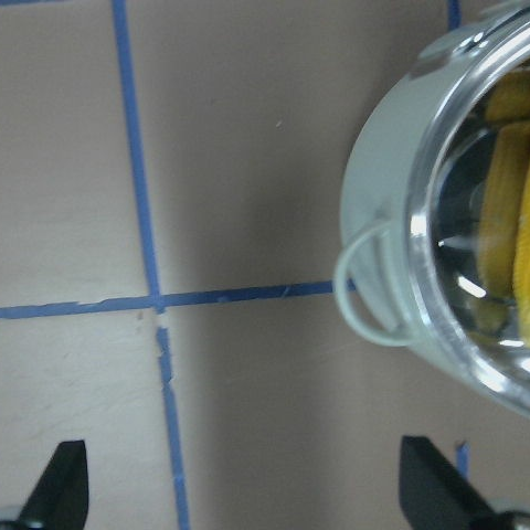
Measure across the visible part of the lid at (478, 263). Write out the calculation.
Actual span ≈ 17.8 cm
Opposite edges: (478, 45), (478, 387)
Span in pixels = 387 - 45 = 342 px
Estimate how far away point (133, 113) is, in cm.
38.7
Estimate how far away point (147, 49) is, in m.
0.38
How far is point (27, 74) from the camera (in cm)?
38.3
